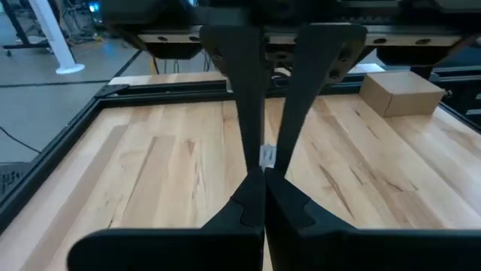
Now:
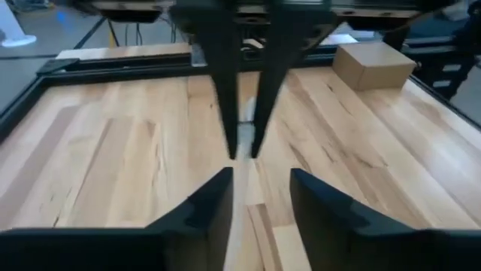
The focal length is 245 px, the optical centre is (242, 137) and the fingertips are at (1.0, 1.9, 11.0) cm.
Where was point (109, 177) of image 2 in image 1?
[155, 187]
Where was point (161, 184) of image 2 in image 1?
[201, 196]
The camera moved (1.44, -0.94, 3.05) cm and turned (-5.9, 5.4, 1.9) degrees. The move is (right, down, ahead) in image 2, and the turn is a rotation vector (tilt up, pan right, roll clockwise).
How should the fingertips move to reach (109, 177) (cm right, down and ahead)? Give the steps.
Match in image 1: (155, 187)
Lens distortion: small
With the camera's turn undone = (155, 187) rotated by (5.9, -5.4, -1.9) degrees = (131, 166)
Parallax in x = 131 - 109 = 22 px
Pixels from centre = 131 - 242 = -111 px
Depth = (focal length × move right - pixels from centre × move ahead) / parallax = (245 × 1.44 - (-111) × 3.05) / 22 = (352.8 - (-338.55)) / 22 = 691.35 / 22 = 31.4 cm
Right of the camera ≈ -17.2 cm
Down from the camera ≈ 5.1 cm
From the fingertips = (right, down, depth) - fingertips = (-17.2, 5.1, 31.4) - (1.0, 1.9, 11.0) = (-18.2, 3.2, 20.4) cm
Between the fingers? no
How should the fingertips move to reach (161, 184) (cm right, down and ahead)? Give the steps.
Match in image 1: (201, 196)
Lens distortion: small
With the camera's turn undone = (201, 196) rotated by (5.9, -5.4, -1.9) degrees = (179, 172)
Parallax in x = 179 - 161 = 18 px
Pixels from centre = 179 - 242 = -63 px
Depth = (focal length × move right - pixels from centre × move ahead) / parallax = (245 × 1.44 - (-63) × 3.05) / 18 = (352.8 - (-192.15)) / 18 = 544.95 / 18 = 30.3 cm
Right of the camera = (x - centre x) × depth / focal length = (161 - 242) × 30.3 / 245 = -10.0 cm
Down from the camera = (y - centre y) × depth / focal length = (184 - 137) × 30.3 / 245 = 5.8 cm
From the fingertips = (right, down, depth) - fingertips = (-10.0, 5.8, 30.3) - (1.0, 1.9, 11.0) = (-11.0, 3.9, 19.3) cm
Between the fingers? no
